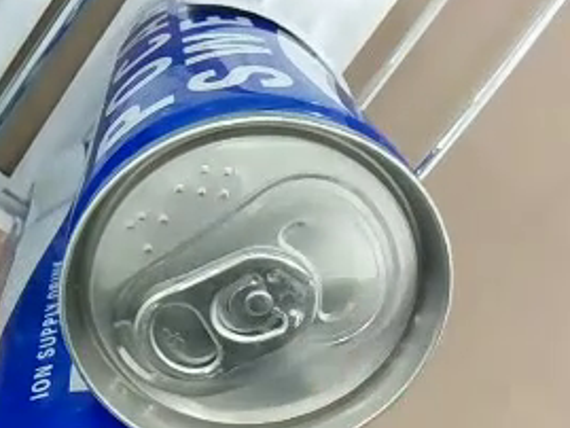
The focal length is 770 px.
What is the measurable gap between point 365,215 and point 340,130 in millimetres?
12

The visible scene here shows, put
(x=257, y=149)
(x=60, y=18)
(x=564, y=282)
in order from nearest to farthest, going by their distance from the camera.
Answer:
1. (x=257, y=149)
2. (x=60, y=18)
3. (x=564, y=282)

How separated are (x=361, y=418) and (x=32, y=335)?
54 mm

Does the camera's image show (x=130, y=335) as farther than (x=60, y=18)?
No

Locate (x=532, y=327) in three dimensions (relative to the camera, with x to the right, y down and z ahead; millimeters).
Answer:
(96, 43, 284)

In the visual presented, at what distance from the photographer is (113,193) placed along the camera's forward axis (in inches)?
3.51

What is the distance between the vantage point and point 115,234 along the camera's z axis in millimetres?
92

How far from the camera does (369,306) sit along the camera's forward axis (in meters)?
0.102

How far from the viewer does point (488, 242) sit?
266 mm

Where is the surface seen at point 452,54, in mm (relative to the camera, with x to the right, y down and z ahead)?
(54, -49, 236)

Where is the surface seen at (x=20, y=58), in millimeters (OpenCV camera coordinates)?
(-75, -45, 209)

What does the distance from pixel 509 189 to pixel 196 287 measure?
187 millimetres

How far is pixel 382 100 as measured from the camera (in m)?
0.239

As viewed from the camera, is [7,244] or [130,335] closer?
[130,335]

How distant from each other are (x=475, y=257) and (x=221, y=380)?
7.17 inches

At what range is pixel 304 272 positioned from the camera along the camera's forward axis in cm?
9.6

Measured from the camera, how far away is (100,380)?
0.097 metres

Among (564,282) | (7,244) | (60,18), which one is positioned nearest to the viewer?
(60,18)

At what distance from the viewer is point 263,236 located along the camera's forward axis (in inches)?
3.75

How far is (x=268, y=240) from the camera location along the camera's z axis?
9.5 cm

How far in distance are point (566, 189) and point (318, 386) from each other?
187 millimetres

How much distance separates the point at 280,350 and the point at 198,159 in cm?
2.9

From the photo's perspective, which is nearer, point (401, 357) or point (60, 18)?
point (401, 357)
